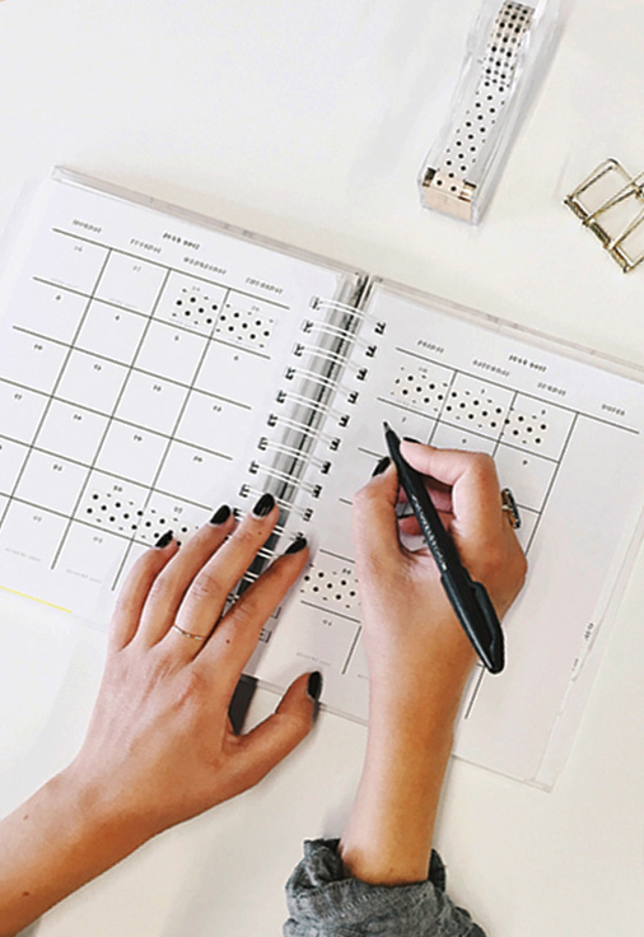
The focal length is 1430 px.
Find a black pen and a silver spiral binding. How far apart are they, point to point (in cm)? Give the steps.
Black pen: at (451, 565), depth ≈ 70.7 cm
Silver spiral binding: at (307, 414), depth ≈ 76.2 cm
Difference across the image ≈ 10.5 cm
Depth difference = 76.2 - 70.7 = 5.5 cm
Straight-line distance = √(difference across the image² + depth difference²) = √(10.5² + 5.5²) = 11.9 cm
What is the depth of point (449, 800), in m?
0.74
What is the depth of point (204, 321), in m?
0.77
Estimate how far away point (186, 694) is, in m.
0.72
